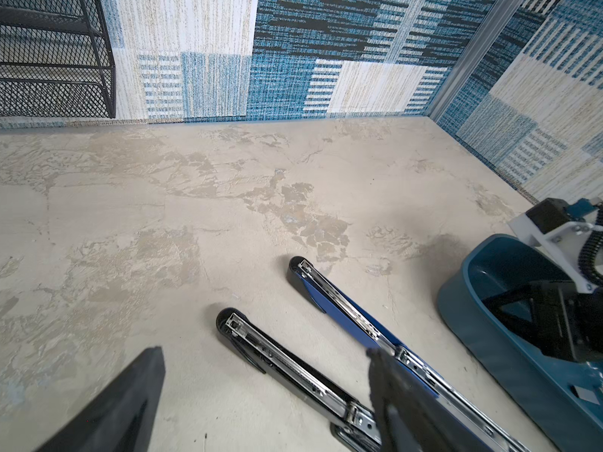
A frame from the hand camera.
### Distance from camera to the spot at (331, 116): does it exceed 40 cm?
Yes.

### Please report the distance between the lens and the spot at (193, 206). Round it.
34 cm.

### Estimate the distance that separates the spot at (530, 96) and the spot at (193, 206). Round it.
75 cm.

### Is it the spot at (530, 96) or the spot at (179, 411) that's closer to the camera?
The spot at (179, 411).

